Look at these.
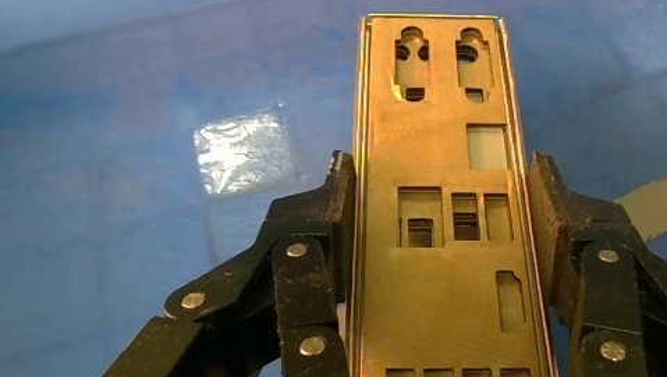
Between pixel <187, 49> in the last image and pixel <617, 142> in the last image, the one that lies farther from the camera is pixel <187, 49> in the last image.
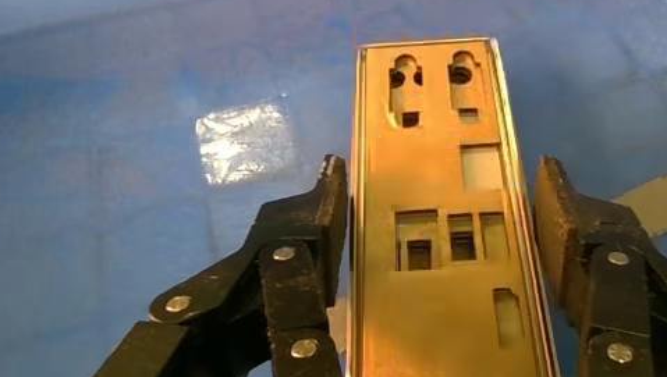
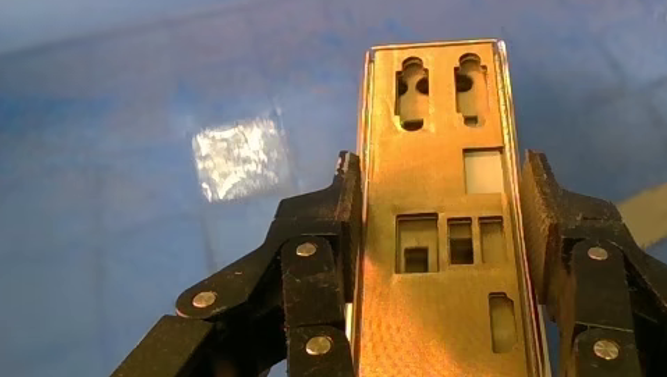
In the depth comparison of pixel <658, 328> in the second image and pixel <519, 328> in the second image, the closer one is pixel <658, 328> in the second image.
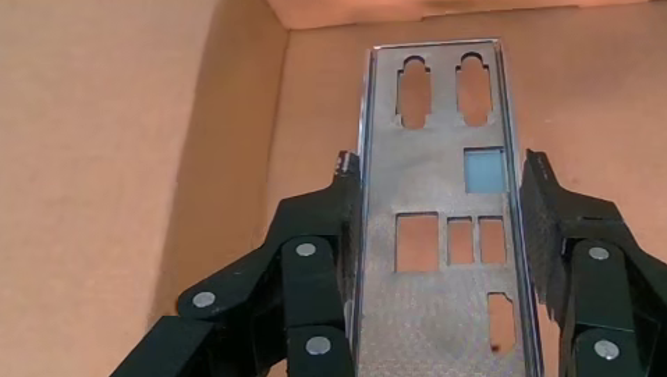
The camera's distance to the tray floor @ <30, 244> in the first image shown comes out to 20.0 centimetres.
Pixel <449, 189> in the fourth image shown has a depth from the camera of 15.9 centimetres.
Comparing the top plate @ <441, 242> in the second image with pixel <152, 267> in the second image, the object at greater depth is pixel <152, 267> in the second image.
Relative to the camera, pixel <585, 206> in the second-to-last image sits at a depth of 13.3 centimetres.
